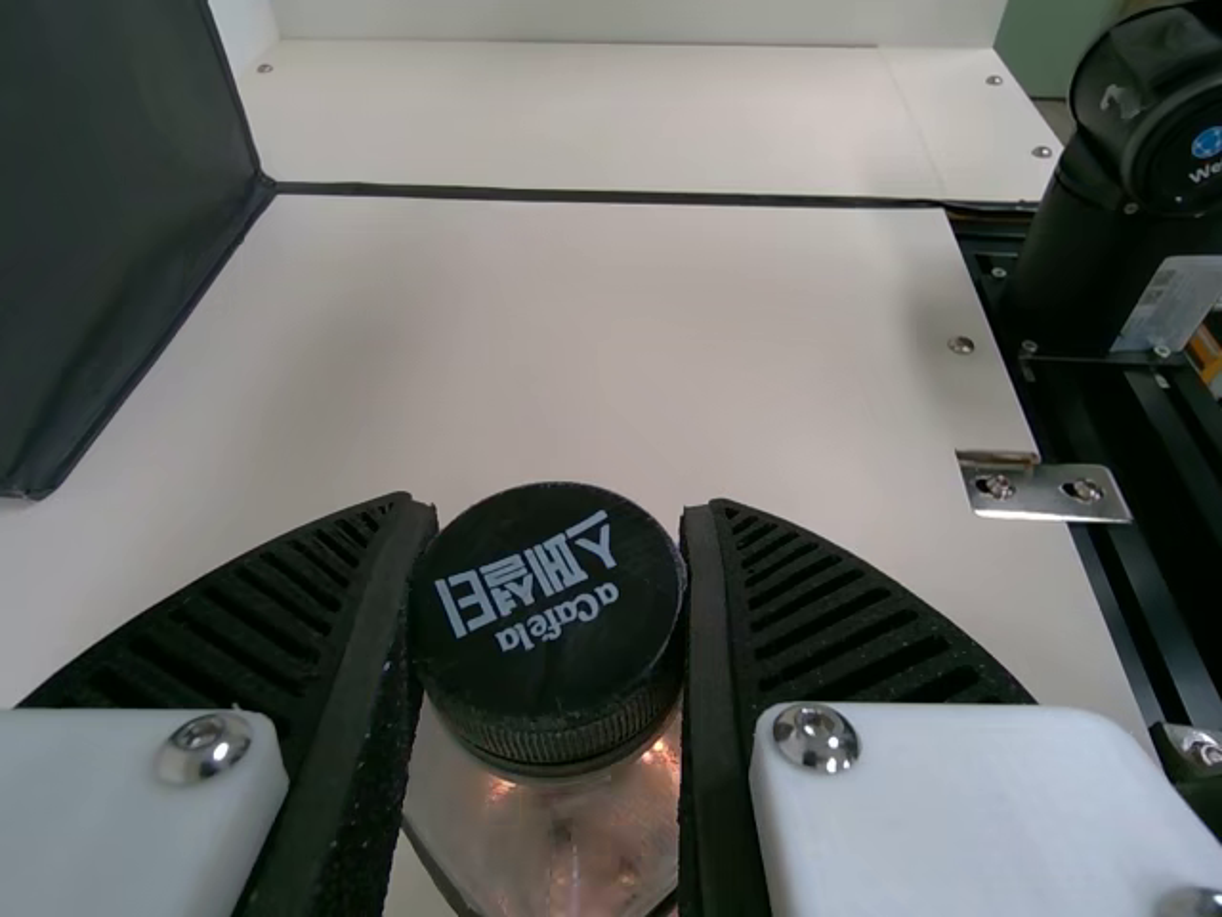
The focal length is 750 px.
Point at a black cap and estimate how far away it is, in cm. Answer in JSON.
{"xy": [548, 591], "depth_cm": 10.6}
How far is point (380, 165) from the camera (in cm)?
55.0
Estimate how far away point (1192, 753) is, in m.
0.254
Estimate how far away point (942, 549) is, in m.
0.316
